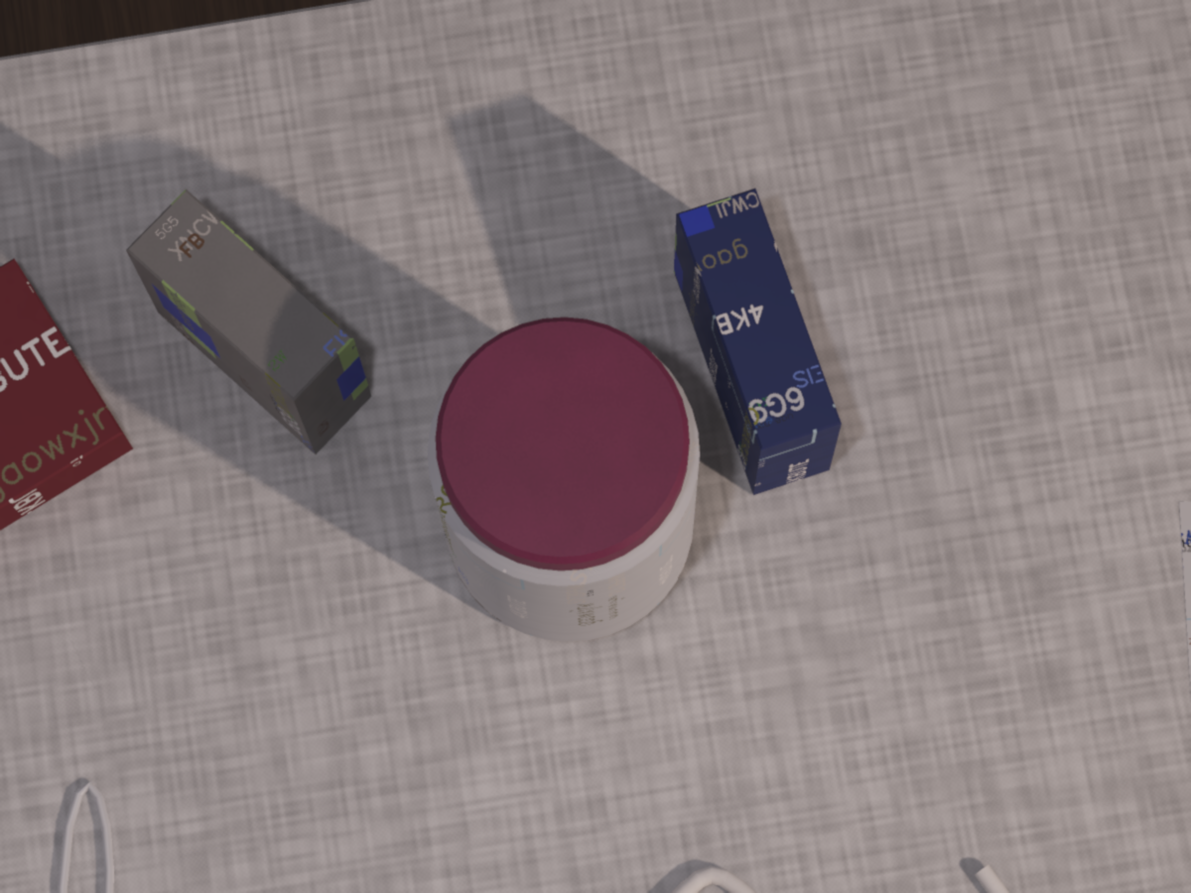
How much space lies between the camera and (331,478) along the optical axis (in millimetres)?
1184

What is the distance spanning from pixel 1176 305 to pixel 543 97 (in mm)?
245

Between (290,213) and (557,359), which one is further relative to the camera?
(290,213)

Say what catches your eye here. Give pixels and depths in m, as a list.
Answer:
- jar (565, 477): 1.051 m

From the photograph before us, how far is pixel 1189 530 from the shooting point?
46.30 inches

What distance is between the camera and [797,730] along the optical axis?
116.1cm

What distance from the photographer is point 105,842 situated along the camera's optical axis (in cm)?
115.1

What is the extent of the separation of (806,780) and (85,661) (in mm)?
260

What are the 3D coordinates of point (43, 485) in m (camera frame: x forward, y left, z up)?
(1.163, 0.196, -0.014)

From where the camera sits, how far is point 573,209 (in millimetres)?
1207

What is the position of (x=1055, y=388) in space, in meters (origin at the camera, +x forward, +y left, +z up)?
(1.189, -0.167, 0.021)

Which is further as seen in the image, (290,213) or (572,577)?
(290,213)

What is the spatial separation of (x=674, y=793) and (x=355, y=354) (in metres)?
0.19

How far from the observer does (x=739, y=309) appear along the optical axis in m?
1.12

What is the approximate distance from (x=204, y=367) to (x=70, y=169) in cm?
9.2

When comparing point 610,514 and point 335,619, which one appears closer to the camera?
point 610,514

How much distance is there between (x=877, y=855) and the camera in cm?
115.0

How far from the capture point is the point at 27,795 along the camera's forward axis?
115.8 cm
